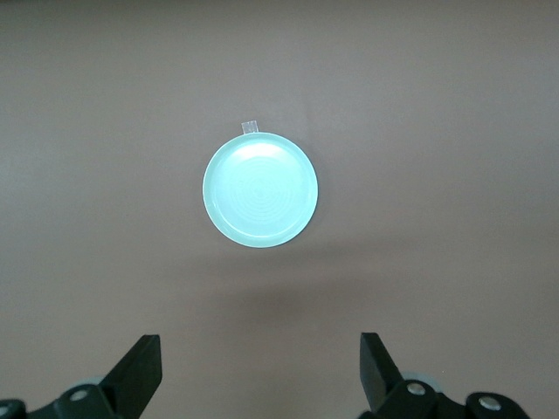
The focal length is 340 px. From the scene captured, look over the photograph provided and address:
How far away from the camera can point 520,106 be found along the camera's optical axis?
533 millimetres

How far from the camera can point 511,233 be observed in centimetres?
55.1

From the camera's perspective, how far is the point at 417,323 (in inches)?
22.37

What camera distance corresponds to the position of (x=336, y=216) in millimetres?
558

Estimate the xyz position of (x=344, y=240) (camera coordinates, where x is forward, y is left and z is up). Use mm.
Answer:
(561, -103, -45)

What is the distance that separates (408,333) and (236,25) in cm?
58.0

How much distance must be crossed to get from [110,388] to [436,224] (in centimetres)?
54.1

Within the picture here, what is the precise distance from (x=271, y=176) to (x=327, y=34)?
9.49 inches

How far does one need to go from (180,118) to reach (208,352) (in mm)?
399

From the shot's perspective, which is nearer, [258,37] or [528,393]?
[258,37]

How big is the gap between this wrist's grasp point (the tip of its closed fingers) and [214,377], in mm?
491

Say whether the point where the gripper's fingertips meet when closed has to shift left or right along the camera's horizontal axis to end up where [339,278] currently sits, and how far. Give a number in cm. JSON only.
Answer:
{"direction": "right", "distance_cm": 10.6}

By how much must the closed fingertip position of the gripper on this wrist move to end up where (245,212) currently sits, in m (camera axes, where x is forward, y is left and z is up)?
(0.392, 0.049, 0.063)

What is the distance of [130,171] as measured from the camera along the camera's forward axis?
0.560 m

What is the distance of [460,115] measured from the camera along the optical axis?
0.537 metres

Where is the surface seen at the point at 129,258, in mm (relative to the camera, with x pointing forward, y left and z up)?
(574, 260, -78)

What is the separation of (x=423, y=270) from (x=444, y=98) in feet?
0.919

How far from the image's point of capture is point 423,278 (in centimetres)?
56.2

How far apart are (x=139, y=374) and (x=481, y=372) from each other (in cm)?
62.9

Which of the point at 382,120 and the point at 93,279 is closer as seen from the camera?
the point at 382,120

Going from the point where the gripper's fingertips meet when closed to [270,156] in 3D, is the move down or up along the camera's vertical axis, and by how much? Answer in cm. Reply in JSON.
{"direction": "up", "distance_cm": 15.4}

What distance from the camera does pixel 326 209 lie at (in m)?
0.557

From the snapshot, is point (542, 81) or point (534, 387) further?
point (534, 387)

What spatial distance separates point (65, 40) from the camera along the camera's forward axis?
54.3 cm

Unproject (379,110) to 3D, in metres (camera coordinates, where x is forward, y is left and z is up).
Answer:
(0.540, -0.155, 0.165)
